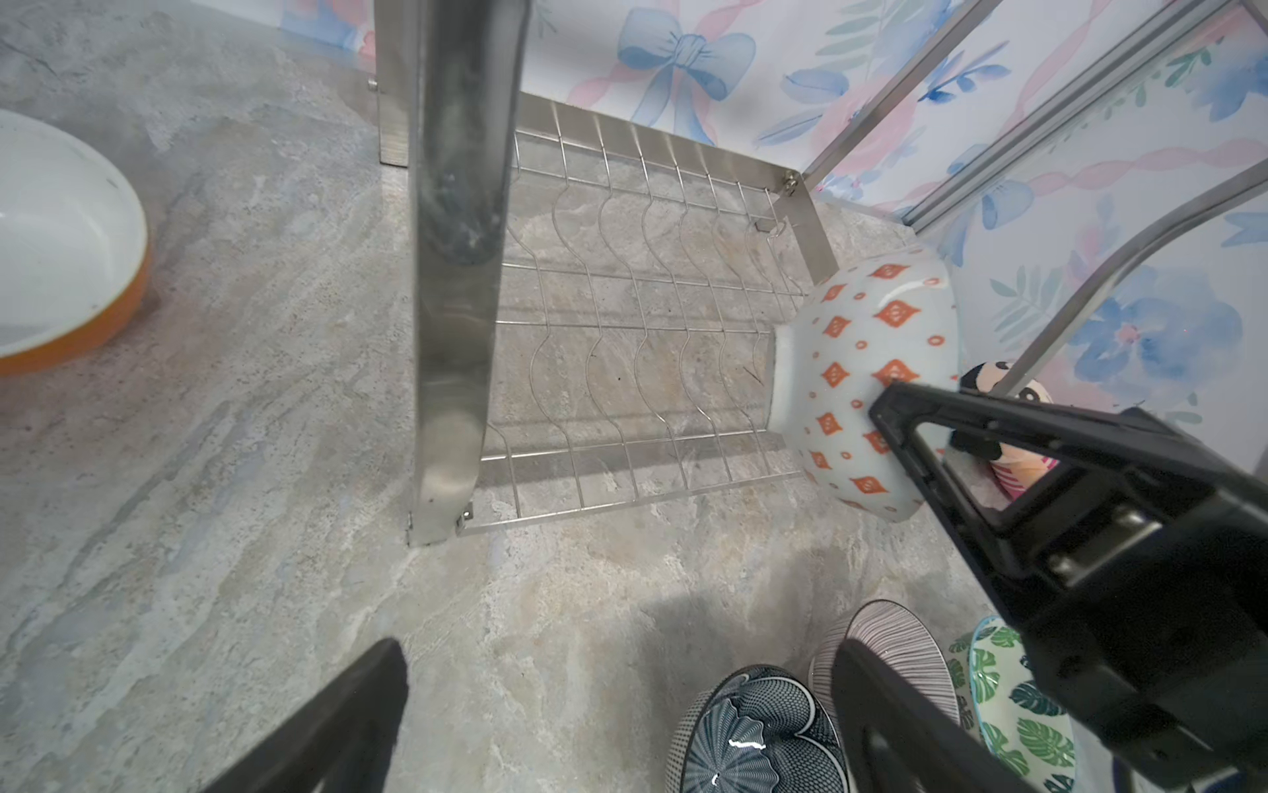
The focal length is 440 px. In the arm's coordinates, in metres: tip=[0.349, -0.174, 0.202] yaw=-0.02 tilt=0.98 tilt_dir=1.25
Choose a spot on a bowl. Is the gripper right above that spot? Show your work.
Bowl: at (755, 736)
Going straight down, the gripper lands at: (481, 647)
Gap right in the picture ~ 0.170 m
Gap up in the picture ~ -0.049 m
Picture right, in the arm's axes = (cos(yaw), sin(yaw)) = (cos(-0.02), sin(-0.02)) = (1.000, -0.020)
Picture up, in the arm's axes = (-sin(yaw), cos(yaw)) = (0.020, 1.000)
Move = gap right * picture right + gap up * picture up = 0.170 * (1.000, -0.020) + (-0.049) * (0.020, 1.000) = (0.169, -0.052) m
Goal = tip + move = (0.349, -0.174) + (0.169, -0.052) = (0.518, -0.226) m
Length of the move = sqrt(0.169**2 + (-0.052)**2) = 0.177 m
Lined up (within 0.02 m)? 0.177 >= 0.02, so no
